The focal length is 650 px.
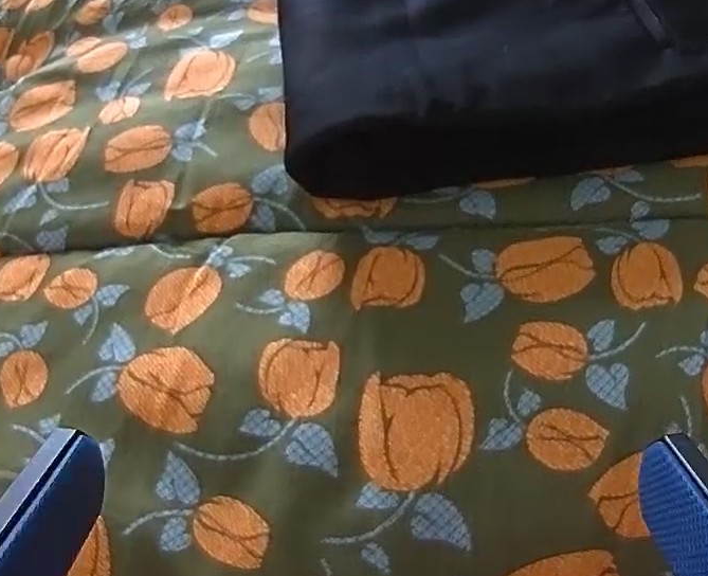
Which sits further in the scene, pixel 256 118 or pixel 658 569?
pixel 256 118

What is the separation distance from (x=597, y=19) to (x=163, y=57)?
0.915 feet

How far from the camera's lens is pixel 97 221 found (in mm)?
332

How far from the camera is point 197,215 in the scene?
1.068ft

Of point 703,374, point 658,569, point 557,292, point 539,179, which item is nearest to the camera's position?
point 658,569

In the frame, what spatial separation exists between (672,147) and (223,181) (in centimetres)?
23.7

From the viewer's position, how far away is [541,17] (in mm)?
337

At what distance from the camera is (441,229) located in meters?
0.310

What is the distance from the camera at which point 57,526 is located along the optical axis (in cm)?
9.5

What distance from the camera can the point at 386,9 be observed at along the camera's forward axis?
0.356 metres

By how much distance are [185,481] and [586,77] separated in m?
0.264

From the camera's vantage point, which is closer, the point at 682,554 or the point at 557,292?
the point at 682,554

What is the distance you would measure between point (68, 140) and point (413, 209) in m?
0.220

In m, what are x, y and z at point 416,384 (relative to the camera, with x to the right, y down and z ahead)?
(0.025, 0.039, 0.260)

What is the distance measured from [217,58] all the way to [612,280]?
0.275 metres

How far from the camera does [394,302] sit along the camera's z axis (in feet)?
0.927

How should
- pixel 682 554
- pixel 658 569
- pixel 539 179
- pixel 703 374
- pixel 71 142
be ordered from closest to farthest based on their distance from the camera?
pixel 682 554 < pixel 658 569 < pixel 703 374 < pixel 539 179 < pixel 71 142

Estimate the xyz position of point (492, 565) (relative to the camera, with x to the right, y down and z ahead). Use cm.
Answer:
(5.0, 10.3, 22.2)

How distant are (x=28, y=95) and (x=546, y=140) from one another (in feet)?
1.156

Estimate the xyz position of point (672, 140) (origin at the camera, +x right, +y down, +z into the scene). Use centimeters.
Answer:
(16.6, -7.5, 30.6)

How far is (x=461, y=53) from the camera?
1.049ft

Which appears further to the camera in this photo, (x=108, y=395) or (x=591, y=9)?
(x=591, y=9)

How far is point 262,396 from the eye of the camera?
0.261 metres
